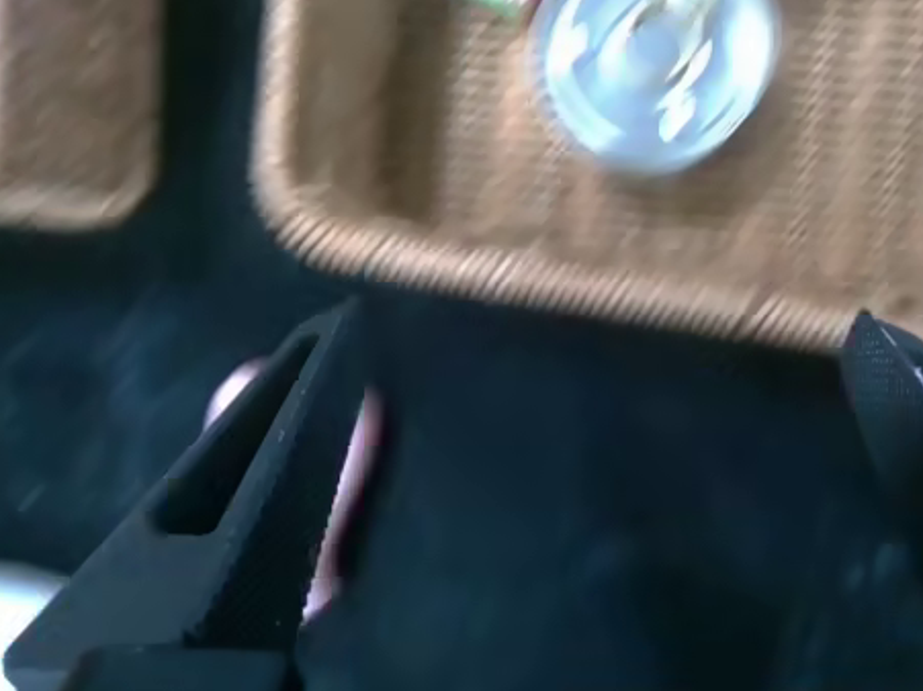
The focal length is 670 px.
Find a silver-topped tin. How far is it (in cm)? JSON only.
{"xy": [657, 64], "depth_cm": 18.7}
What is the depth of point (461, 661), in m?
0.261
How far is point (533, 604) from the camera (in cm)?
25.6
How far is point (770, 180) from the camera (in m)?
0.226
